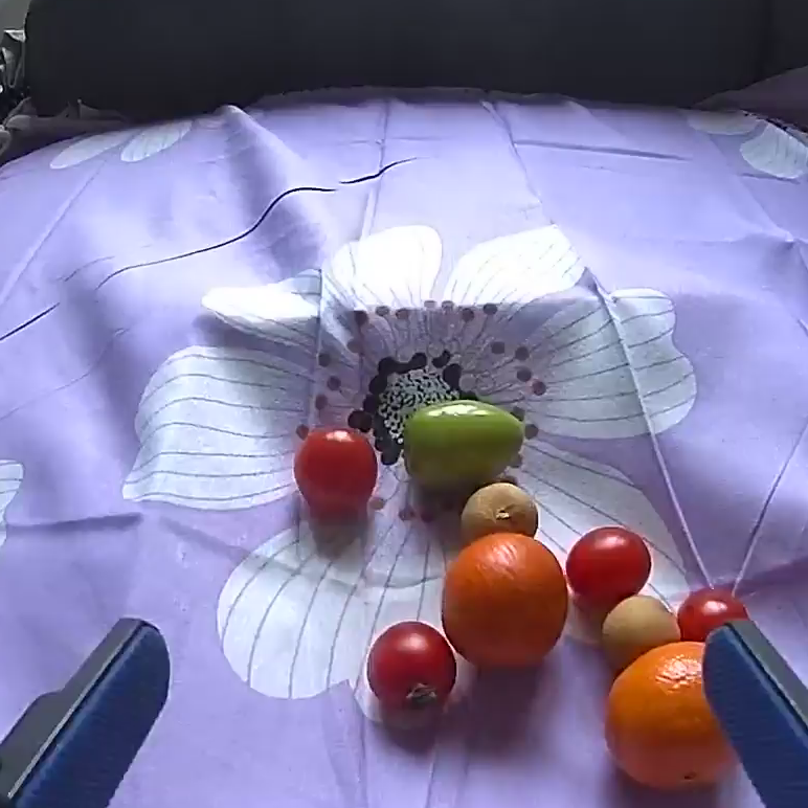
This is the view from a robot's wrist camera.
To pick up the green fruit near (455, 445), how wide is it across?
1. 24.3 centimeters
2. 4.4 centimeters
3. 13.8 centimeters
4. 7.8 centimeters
2
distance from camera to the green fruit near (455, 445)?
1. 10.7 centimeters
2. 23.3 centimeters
2
